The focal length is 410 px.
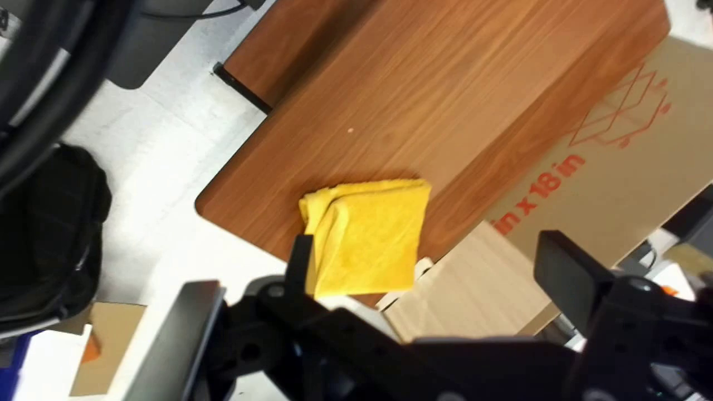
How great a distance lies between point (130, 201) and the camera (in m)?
1.193

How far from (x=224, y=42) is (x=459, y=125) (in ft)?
2.488

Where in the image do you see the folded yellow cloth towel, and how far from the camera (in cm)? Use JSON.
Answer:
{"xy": [370, 239], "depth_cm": 54.7}

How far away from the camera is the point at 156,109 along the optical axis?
1080mm

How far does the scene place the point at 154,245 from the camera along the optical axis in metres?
1.297

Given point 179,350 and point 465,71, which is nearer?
point 179,350

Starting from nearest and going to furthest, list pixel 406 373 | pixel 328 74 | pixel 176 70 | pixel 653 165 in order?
pixel 406 373, pixel 328 74, pixel 653 165, pixel 176 70

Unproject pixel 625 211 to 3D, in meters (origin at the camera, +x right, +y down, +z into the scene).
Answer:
(0.356, 0.013, 0.547)

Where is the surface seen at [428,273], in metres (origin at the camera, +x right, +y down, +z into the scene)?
(0.117, 0.119, 0.683)

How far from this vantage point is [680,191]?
51.7 centimetres

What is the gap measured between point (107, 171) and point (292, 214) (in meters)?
0.875

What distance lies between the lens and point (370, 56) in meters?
0.440

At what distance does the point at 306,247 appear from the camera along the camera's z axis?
141mm

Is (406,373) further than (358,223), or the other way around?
(358,223)

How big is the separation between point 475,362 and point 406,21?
0.415 meters

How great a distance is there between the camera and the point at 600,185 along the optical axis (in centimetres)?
58.0

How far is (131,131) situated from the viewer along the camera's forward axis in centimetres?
108.9

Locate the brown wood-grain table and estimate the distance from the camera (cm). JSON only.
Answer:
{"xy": [434, 99], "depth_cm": 49.8}

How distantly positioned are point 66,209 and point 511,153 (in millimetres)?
1005

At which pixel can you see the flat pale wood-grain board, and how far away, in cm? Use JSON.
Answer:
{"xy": [468, 289], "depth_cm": 63.6}
